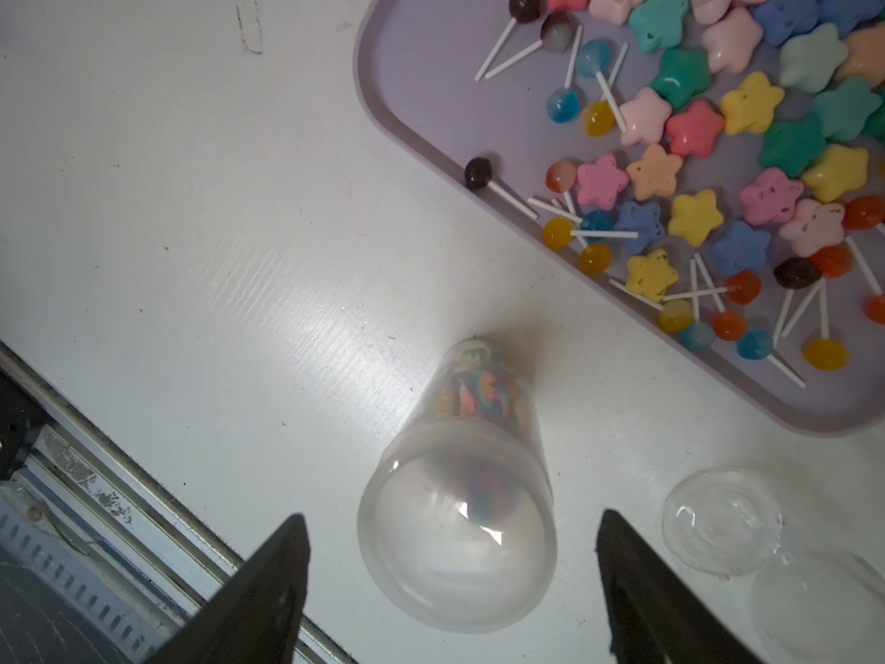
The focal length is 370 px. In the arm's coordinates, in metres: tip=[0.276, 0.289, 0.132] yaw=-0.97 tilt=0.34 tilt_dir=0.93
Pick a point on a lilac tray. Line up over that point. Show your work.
Lilac tray: at (425, 42)
Spot straight below the gripper: (469, 388)
Offset right in the image ≈ -0.026 m
Offset up in the image ≈ 0.168 m
Image right, in the arm's axes = (cos(yaw), sin(yaw)) = (cos(-0.97), sin(-0.97)) = (0.565, -0.825)
Image up, in the arm's axes = (-sin(yaw), cos(yaw)) = (0.825, 0.565)
Move = offset right · image right + offset up · image up = -0.026 · (0.565, -0.825) + 0.168 · (0.825, 0.565) = (0.124, 0.116) m
Goal = tip + move = (0.276, 0.289) + (0.124, 0.116) = (0.400, 0.405) m
Length of the move = √(0.124² + 0.116²) = 0.170 m
Lined up before moving (within 0.02 m)? 0.170 ≥ 0.02, so no
